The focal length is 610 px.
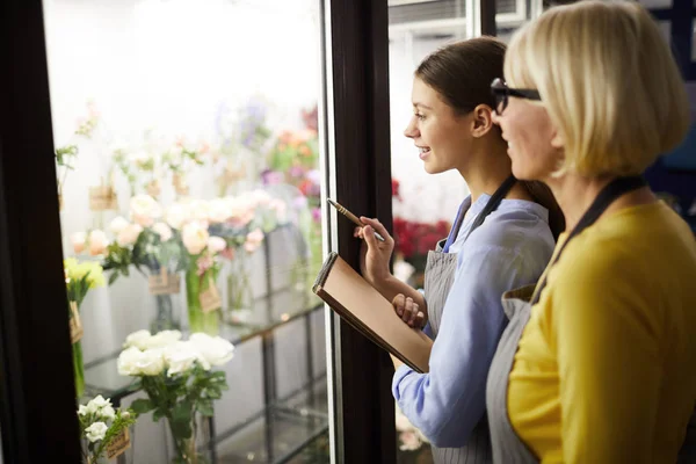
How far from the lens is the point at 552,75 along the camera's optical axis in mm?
810

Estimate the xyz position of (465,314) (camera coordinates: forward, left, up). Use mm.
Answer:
(987, -189, -133)

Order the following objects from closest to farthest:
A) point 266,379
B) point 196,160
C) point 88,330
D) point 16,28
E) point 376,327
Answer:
1. point 16,28
2. point 376,327
3. point 88,330
4. point 196,160
5. point 266,379

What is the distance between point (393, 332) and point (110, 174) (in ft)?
2.43

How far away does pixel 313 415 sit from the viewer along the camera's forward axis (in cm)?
206

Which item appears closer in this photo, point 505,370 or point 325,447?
point 505,370

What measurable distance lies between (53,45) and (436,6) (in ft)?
4.24

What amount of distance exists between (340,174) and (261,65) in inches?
20.7

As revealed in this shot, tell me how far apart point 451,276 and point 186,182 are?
791 millimetres

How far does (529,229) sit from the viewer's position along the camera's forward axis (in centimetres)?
107

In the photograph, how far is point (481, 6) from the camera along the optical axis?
2.05 m

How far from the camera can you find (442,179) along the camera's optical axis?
7.64 ft

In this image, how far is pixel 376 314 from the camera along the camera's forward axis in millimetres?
1190

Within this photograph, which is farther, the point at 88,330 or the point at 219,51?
the point at 219,51

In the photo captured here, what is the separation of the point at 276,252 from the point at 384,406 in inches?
24.2

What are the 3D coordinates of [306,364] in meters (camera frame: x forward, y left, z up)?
(2.18, 0.15, -0.47)

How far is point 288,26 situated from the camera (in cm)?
179

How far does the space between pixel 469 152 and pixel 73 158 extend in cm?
80

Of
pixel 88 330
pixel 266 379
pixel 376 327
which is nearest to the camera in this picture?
pixel 376 327

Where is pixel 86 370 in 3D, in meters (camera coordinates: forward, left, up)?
(1.36, 0.58, -0.31)

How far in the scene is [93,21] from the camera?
1349 mm

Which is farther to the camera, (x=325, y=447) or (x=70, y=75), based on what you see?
(x=325, y=447)

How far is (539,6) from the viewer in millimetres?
2768
